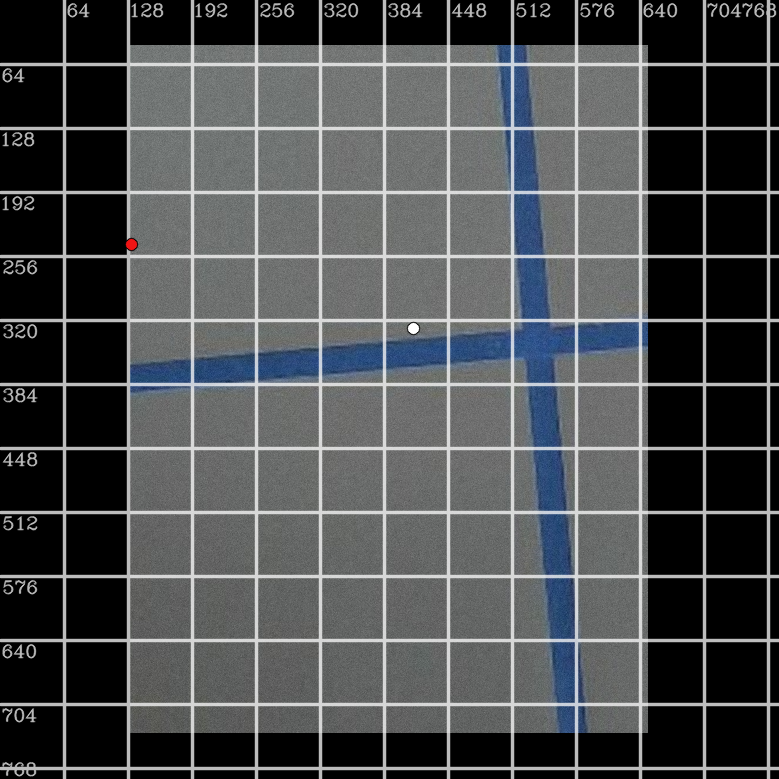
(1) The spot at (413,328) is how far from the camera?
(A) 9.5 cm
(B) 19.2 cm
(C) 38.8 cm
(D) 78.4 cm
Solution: C
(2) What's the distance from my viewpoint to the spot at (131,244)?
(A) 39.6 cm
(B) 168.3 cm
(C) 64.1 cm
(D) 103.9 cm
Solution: A
